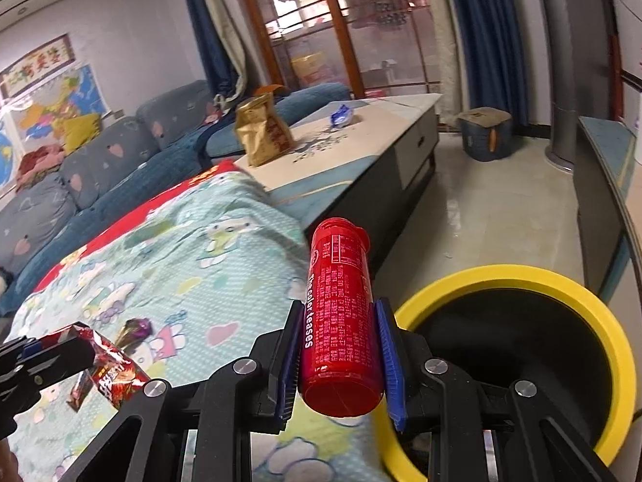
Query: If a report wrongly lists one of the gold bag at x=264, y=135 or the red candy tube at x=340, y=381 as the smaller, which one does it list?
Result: The gold bag.
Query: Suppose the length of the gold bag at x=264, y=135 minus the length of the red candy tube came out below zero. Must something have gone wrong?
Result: Yes.
